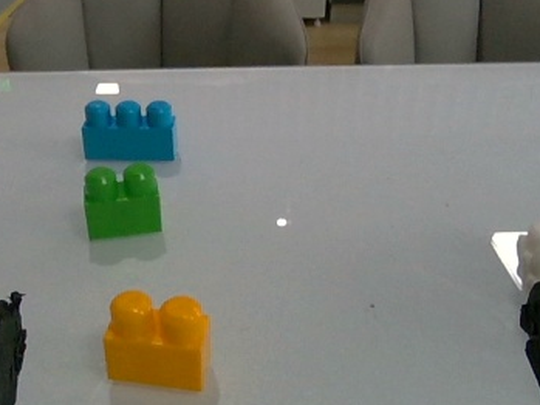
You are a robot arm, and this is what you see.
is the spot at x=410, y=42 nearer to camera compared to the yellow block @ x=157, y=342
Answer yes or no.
no
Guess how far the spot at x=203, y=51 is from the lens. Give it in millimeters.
The distance between the lens and the spot at x=203, y=51 is 1027 mm.
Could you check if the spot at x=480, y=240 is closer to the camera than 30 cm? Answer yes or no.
no
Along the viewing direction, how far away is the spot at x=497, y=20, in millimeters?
From where the picture was taken, the spot at x=497, y=20 is about 1077 mm away.
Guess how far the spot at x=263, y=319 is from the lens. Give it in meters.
The range from the camera to the spot at x=263, y=319 is 0.46 m.
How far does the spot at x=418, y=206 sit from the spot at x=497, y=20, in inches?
In the real scene, the spot at x=497, y=20 and the spot at x=418, y=206 are separated by 25 in, point to point.
